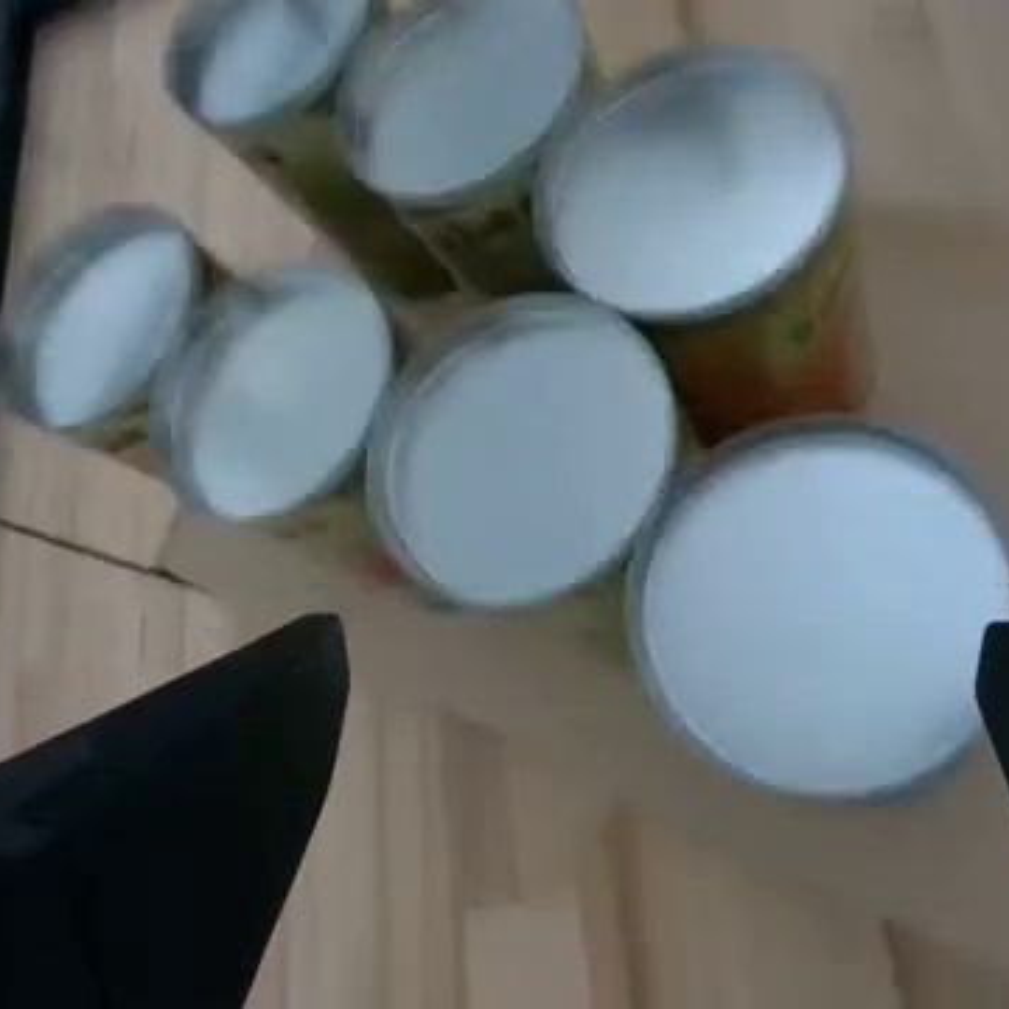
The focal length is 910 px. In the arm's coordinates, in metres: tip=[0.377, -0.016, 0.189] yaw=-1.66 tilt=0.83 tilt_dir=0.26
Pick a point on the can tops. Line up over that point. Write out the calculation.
Can tops: at (822, 601)
Where the gripper would land: (771, 741)
Error right in the image: about 0.012 m
Error up in the image: about 0.023 m
Image right, in the arm's axes = (cos(yaw), sin(yaw)) = (cos(-1.66), sin(-1.66)) = (-0.089, -0.996)
Image up, in the arm's axes = (-sin(yaw), cos(yaw)) = (0.996, -0.089)
Move = error right * image right + error up * image up = 0.012 * (-0.089, -0.996) + 0.023 * (0.996, -0.089) = (0.022, -0.014) m
Target = tip + move = (0.377, -0.016) + (0.022, -0.014) = (0.399, -0.030) m
Length of the move = sqrt(0.022^2 + (-0.014)^2) = 0.026 m
Lined up before the move (within 0.02 m)? 0.026 >= 0.02, so no
